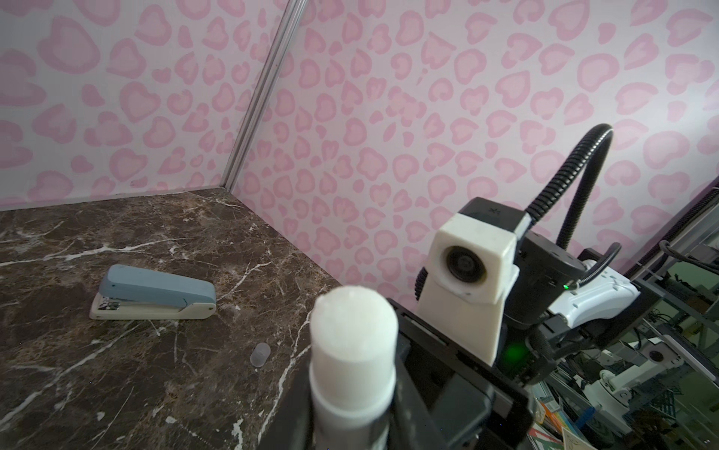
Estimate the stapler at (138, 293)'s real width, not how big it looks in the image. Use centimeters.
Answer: A gripper closing on the stapler at (138, 293) needs an opening of about 7.0 cm.
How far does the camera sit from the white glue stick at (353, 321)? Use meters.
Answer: In this image, the depth of the white glue stick at (353, 321) is roughly 0.066 m.
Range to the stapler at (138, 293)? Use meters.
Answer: From the viewpoint of this photo, the stapler at (138, 293) is 0.347 m away.
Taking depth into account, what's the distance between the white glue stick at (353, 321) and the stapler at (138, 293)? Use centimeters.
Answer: Taking depth into account, the white glue stick at (353, 321) and the stapler at (138, 293) are 41.1 cm apart.
